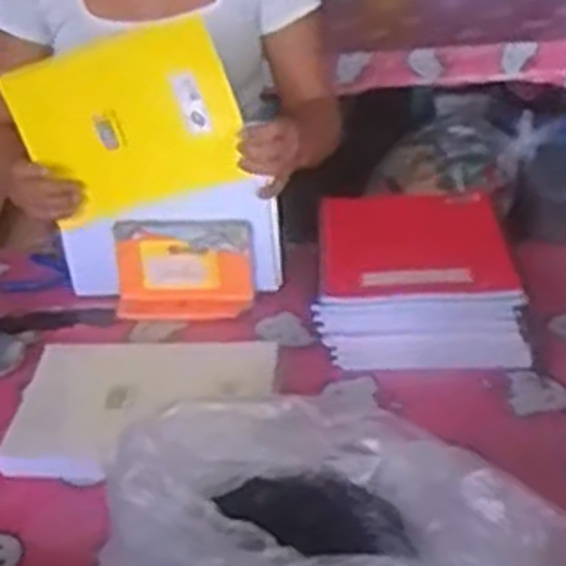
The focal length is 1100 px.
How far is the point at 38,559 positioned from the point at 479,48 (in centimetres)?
183.7

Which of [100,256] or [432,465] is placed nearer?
[432,465]

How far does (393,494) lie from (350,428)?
0.08m

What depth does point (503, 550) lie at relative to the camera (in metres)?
0.83

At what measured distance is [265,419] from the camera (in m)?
0.91

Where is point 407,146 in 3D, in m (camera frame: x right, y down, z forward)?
(0.304, -0.337, 2.750)

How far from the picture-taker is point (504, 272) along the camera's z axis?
1246mm

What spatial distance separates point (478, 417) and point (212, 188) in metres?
0.42

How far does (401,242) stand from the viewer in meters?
1.33

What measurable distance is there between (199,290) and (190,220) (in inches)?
3.48

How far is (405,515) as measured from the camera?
842 mm

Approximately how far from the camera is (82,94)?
1296 mm

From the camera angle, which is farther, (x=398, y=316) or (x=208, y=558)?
(x=398, y=316)

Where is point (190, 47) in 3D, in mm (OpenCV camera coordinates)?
(-107, -274, 1271)

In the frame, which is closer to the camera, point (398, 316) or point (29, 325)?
point (398, 316)

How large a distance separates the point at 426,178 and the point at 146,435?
2.05 meters

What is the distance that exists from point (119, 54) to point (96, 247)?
0.26 m

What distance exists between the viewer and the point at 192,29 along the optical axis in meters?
1.27

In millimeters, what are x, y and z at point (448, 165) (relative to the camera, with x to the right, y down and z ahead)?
(407, -291, 2780)

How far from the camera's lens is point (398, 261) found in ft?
4.33

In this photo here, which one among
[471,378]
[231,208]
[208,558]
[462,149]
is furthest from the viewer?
[462,149]

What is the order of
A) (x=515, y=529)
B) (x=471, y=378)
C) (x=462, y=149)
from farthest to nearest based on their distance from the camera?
1. (x=462, y=149)
2. (x=471, y=378)
3. (x=515, y=529)

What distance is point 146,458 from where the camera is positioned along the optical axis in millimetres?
810
